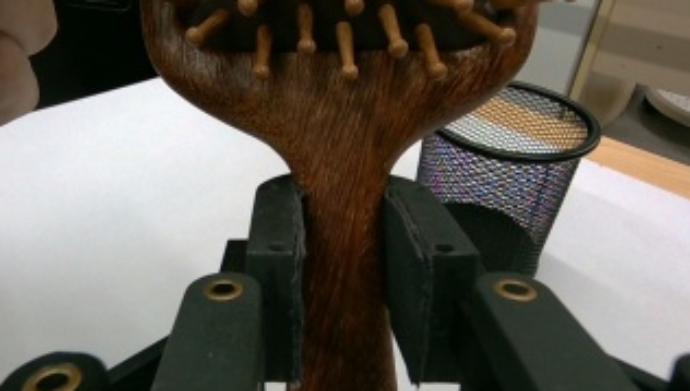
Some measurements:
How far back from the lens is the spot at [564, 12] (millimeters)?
1342
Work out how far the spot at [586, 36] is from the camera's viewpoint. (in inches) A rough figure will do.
53
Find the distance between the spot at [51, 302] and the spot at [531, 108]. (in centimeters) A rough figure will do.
30
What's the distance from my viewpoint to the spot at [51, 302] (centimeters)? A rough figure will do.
26
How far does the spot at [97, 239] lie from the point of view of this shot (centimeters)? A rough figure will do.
30
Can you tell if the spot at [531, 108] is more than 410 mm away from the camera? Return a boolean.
false
